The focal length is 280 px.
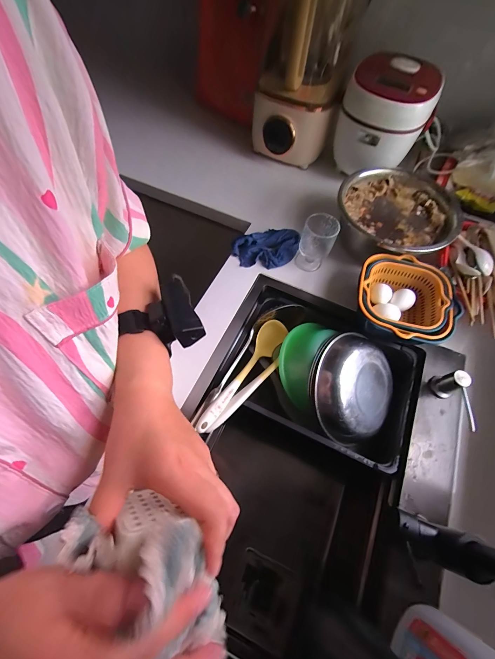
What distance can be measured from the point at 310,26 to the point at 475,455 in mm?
978

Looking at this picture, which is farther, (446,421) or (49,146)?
(446,421)

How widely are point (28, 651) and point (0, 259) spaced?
0.216 m

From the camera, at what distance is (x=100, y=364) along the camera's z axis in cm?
24.0

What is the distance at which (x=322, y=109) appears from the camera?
2.324ft

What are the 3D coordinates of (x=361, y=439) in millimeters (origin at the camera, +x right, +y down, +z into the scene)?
(208, 200, 506)

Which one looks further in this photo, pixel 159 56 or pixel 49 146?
pixel 159 56

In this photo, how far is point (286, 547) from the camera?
0.608m

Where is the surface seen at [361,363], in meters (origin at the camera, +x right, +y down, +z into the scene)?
(0.204, 0.061, 0.497)

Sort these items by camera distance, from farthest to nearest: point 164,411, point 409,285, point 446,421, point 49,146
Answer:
point 409,285, point 446,421, point 164,411, point 49,146

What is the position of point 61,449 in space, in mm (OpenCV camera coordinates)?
(-163, 105, 244)

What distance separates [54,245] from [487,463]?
0.801m

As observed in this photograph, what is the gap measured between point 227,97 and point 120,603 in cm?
124.1

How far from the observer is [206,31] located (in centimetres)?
90.9

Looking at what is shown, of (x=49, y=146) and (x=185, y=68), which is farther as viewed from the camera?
(x=185, y=68)

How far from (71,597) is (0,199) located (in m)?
0.236

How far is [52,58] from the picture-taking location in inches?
6.39

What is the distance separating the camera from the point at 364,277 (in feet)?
1.763

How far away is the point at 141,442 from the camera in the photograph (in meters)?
0.222

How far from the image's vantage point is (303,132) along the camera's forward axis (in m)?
0.753

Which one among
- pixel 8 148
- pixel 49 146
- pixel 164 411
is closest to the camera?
pixel 8 148

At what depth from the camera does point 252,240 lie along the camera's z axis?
63.4cm

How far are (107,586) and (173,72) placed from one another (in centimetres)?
141.1
